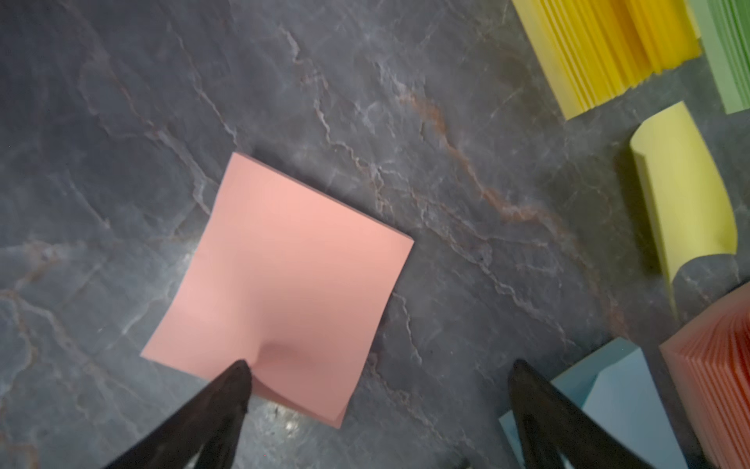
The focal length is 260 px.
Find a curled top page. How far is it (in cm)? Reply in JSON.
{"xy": [287, 284], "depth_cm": 11.1}
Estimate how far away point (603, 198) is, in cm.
13.7
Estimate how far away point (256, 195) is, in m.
0.108
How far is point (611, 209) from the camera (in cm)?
13.8
